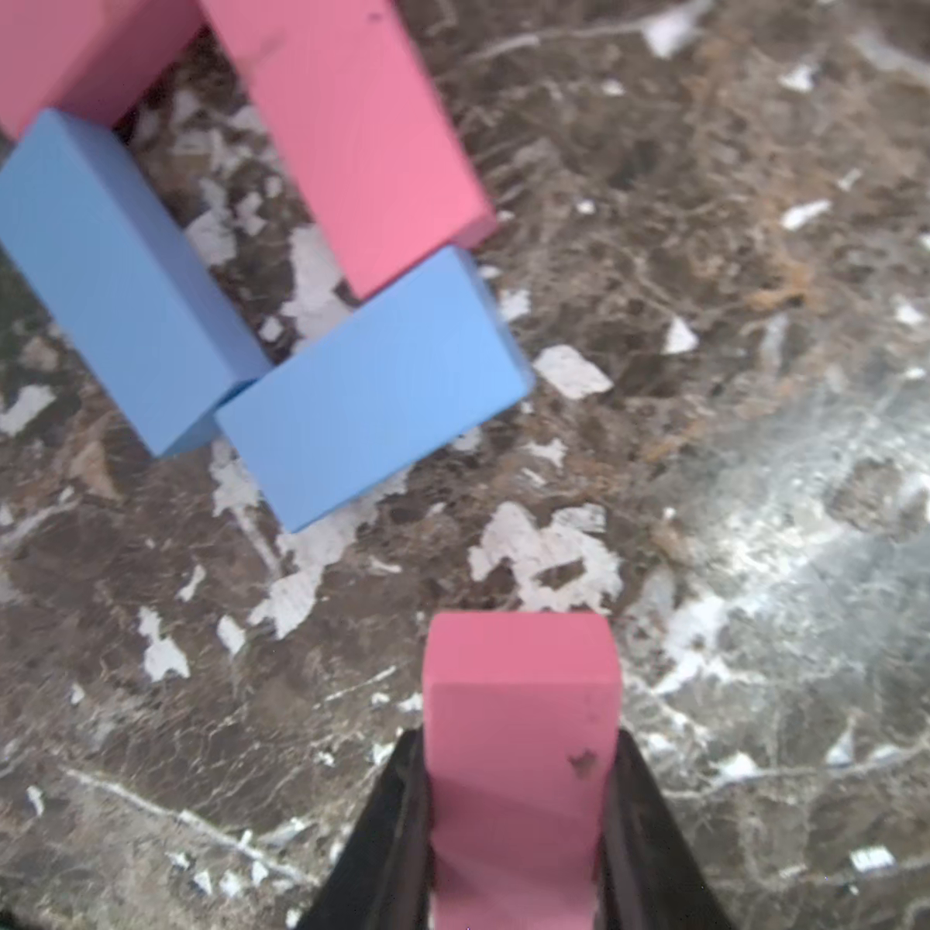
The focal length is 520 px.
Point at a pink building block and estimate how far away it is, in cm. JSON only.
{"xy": [520, 673], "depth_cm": 7.7}
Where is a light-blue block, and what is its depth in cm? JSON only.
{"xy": [91, 237], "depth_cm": 10.3}
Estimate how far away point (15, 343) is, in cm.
13.0
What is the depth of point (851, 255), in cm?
9.5
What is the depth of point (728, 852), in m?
0.130
